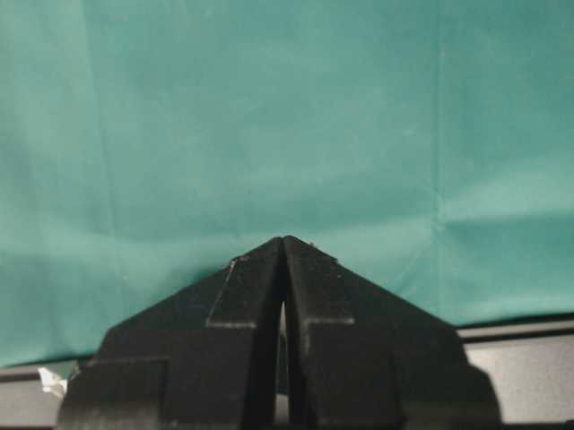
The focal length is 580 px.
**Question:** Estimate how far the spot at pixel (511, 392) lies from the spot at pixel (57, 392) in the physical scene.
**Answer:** 285 millimetres.

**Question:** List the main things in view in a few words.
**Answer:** teal cloth, black gripper, grey surface

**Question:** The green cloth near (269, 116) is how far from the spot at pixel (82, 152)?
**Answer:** 106 millimetres.

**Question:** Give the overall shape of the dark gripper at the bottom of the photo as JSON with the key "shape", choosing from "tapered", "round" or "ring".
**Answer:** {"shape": "tapered"}

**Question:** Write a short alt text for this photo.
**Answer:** Black gripper over a creased teal cloth

